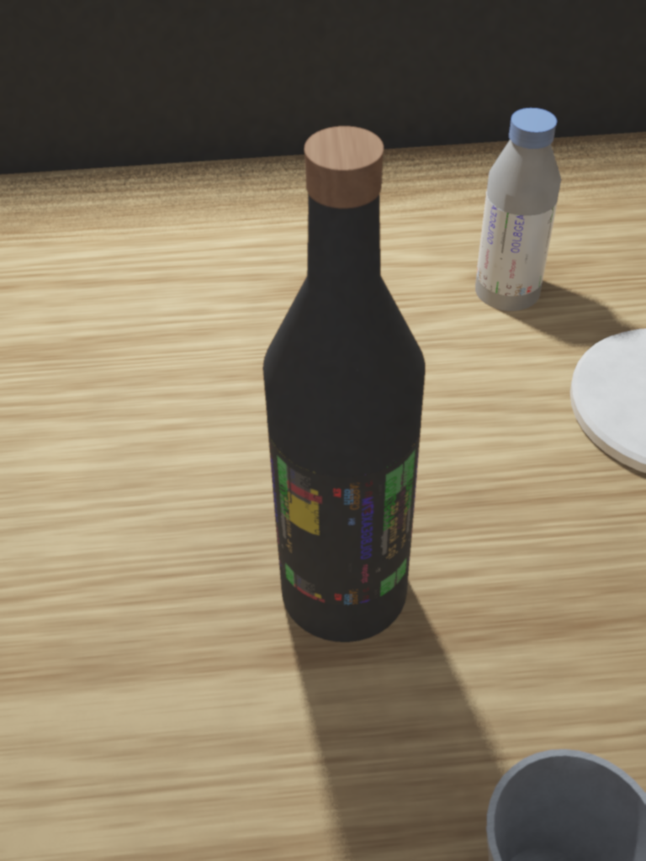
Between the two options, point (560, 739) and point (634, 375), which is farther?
point (634, 375)

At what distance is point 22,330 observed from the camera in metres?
0.765

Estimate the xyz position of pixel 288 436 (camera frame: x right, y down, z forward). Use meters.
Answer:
(-0.016, 0.003, 0.464)

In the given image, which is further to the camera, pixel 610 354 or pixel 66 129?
pixel 66 129

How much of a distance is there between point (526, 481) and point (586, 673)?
14.0cm

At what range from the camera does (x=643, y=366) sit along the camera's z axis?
2.325 feet

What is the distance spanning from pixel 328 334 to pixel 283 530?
14.2cm

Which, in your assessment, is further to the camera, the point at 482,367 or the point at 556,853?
the point at 482,367

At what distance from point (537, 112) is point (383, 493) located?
33.9 centimetres

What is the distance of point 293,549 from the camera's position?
53.1 cm

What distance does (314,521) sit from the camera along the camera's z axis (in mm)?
500

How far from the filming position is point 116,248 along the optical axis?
83.2 centimetres

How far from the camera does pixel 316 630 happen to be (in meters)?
0.577

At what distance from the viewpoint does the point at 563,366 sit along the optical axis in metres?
0.730

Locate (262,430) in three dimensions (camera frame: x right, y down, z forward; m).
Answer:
(-0.042, 0.000, 0.692)

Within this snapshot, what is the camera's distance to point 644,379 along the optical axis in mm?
700

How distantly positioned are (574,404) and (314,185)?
364 millimetres
